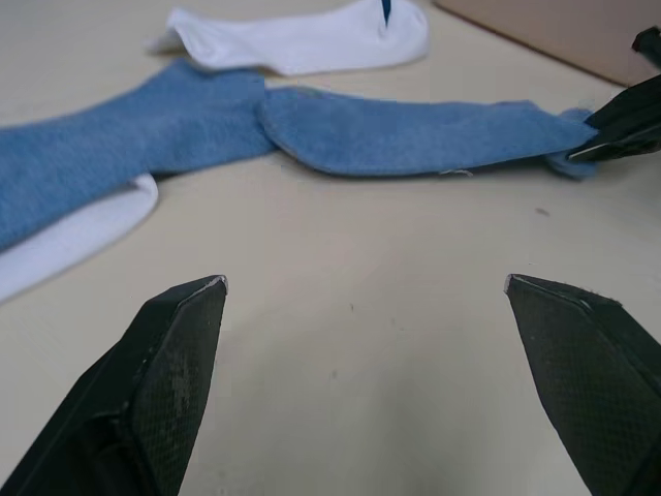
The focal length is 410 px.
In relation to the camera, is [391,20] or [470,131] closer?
[470,131]

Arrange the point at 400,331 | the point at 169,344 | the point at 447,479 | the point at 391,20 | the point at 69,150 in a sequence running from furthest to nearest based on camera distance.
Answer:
1. the point at 391,20
2. the point at 69,150
3. the point at 400,331
4. the point at 447,479
5. the point at 169,344

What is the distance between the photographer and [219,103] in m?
0.233

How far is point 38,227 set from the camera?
0.173 meters

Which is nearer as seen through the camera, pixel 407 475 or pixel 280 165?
pixel 407 475

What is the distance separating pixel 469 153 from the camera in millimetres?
220

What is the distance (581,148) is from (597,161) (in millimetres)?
15

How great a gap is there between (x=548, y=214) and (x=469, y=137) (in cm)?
5.9

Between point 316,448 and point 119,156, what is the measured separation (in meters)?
0.164

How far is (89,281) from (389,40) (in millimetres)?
284

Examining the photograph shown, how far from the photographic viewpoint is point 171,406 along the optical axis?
67 millimetres

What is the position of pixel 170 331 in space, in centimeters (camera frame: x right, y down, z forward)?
(-2.6, 1.4, 6.8)

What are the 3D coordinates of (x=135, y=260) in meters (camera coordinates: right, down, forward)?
(-0.082, 0.006, 0.174)

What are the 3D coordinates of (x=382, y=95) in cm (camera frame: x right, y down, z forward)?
(3.7, -10.5, 28.2)

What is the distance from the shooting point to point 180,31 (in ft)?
0.878

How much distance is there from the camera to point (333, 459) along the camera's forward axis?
12.3 centimetres

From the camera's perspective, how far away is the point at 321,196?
20.9 cm

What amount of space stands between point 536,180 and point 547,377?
17.9 centimetres

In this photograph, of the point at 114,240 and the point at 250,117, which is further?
the point at 250,117

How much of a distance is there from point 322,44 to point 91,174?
207 millimetres

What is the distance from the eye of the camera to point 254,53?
0.291 meters

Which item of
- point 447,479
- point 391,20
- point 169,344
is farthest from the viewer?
point 391,20

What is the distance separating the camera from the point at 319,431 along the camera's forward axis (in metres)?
0.129
